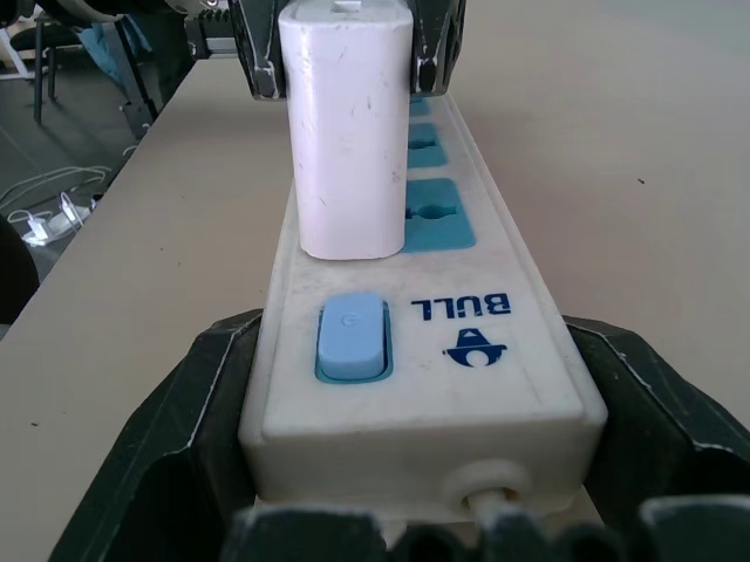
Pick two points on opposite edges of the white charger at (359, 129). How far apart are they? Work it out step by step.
True span ≈ 2.2 cm
Edge pixels: (291, 129), (408, 129)
Apparent span = 408 − 291 = 117 px
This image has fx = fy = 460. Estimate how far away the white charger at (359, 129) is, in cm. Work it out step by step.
Distance from the camera = focal length × true span / apparent span = 460 × 2.2 / 117 = 8.6 cm
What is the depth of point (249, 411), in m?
0.070
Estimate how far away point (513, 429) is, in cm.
6.7
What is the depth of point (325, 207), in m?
0.092
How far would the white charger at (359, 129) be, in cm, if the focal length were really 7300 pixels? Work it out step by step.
Distance from the camera = focal length × true span / apparent span = 7300 × 2.2 / 117 = 137.3 cm
